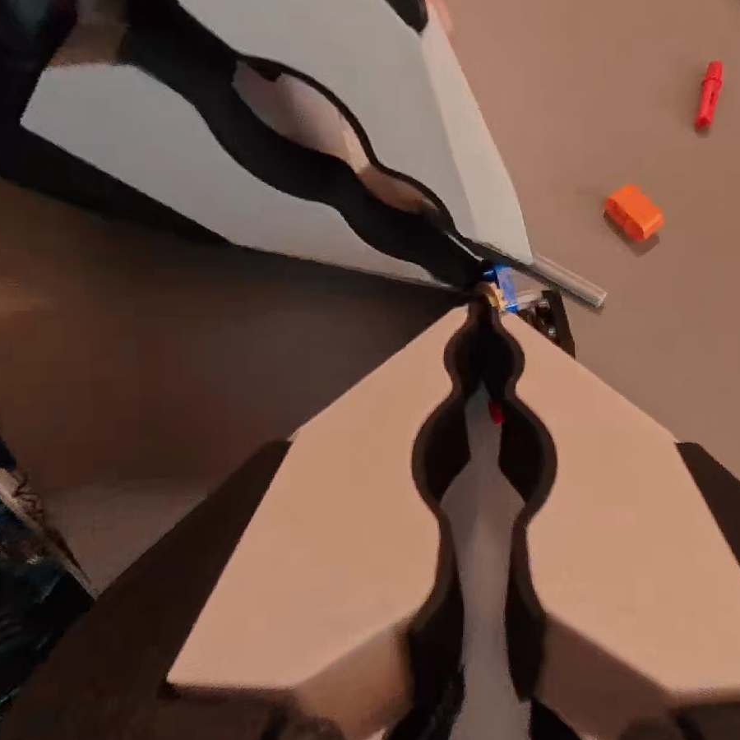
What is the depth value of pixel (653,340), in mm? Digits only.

164

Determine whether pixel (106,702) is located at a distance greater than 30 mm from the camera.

yes

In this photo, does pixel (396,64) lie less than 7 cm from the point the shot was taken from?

no

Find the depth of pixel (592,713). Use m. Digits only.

0.067

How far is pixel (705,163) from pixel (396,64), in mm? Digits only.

116

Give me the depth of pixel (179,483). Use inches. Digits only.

6.3

